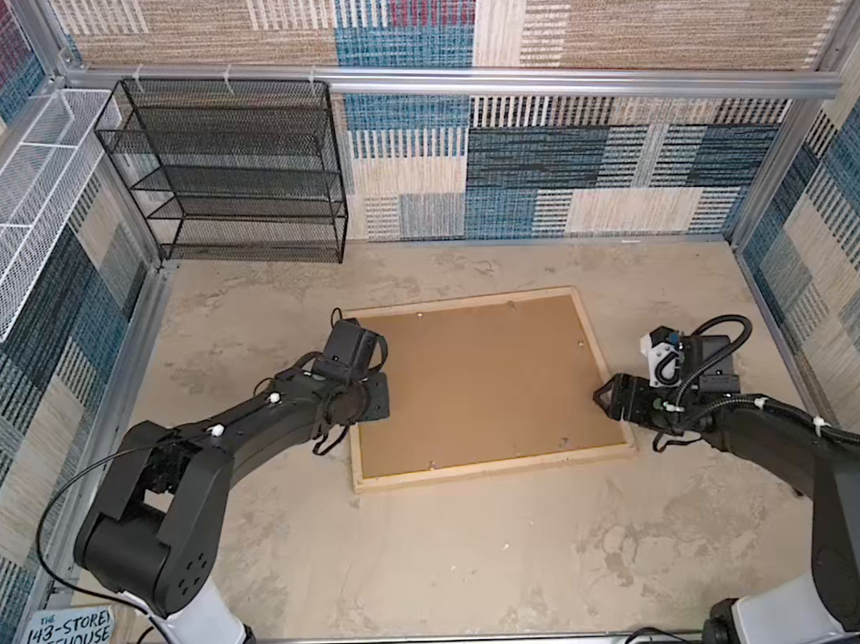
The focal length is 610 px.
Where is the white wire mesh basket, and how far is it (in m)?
(50, 166), 0.873 m
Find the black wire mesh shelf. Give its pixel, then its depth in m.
(217, 169), 1.124 m
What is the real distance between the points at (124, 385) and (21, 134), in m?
0.441
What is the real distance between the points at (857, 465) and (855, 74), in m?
0.732
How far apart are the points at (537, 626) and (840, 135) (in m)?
0.881
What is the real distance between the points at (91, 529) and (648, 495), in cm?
74.7
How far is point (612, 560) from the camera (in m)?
0.848
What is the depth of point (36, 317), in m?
0.893
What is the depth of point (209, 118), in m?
1.042
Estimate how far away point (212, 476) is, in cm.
47.1
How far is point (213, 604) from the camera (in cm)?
58.6
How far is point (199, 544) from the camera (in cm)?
47.8
